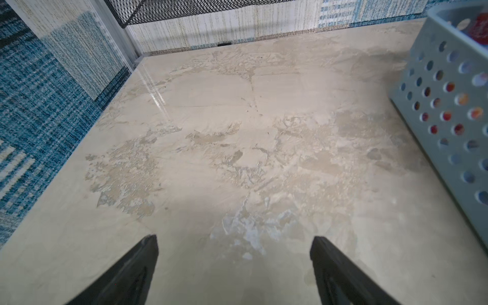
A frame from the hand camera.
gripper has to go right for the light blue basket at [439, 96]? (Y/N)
Y
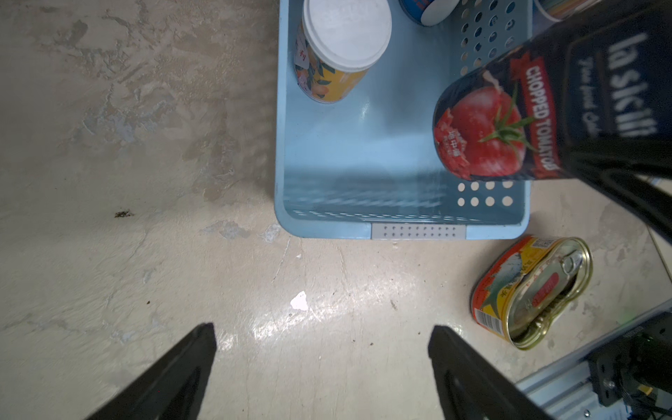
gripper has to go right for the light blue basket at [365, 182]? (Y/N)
Y
